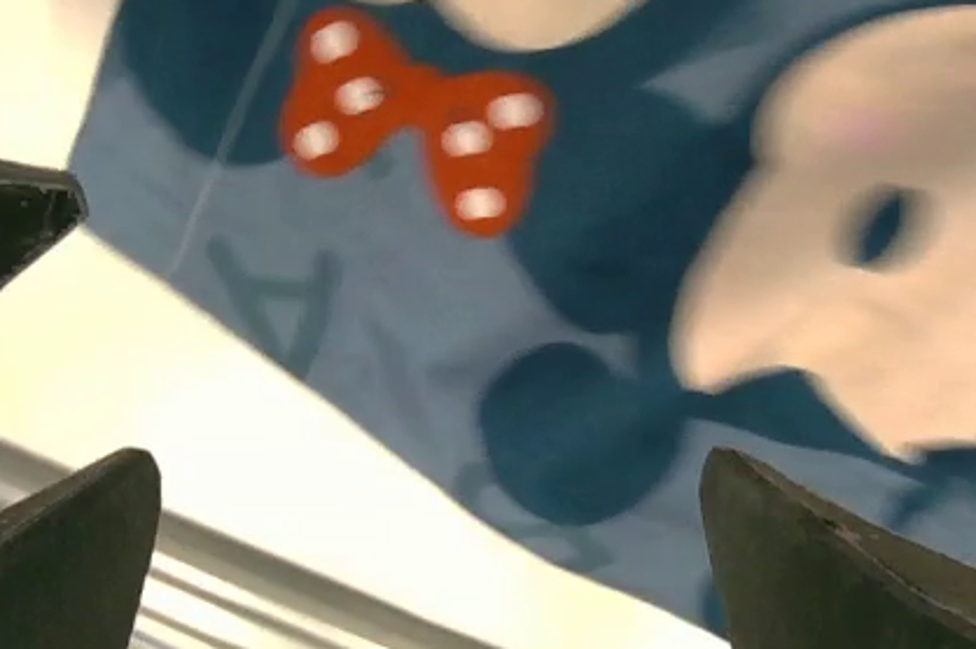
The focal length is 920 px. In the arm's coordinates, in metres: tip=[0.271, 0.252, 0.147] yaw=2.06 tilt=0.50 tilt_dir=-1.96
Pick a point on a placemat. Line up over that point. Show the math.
Placemat: pixel (638, 215)
Going straight down, the gripper lands at: (586, 199)
Gap right in the picture ≈ 0.014 m
Gap up in the picture ≈ -0.003 m
Picture right, in the arm's axes = (cos(yaw), sin(yaw)) = (cos(2.06), sin(2.06)) = (-0.470, 0.883)
Picture up, in the arm's axes = (-sin(yaw), cos(yaw)) = (-0.883, -0.470)
Move = gap right * picture right + gap up * picture up = 0.014 * (-0.470, 0.883) + (-0.003) * (-0.883, -0.470) = (-0.004, 0.014) m
New position = tip + move = (0.271, 0.252) + (-0.004, 0.014) = (0.267, 0.266) m
Length of the move = sqrt((-0.004)^2 + 0.014^2) = 0.015 m
Lined up before the move (within 0.02 m)? 0.015 < 0.02, so yes
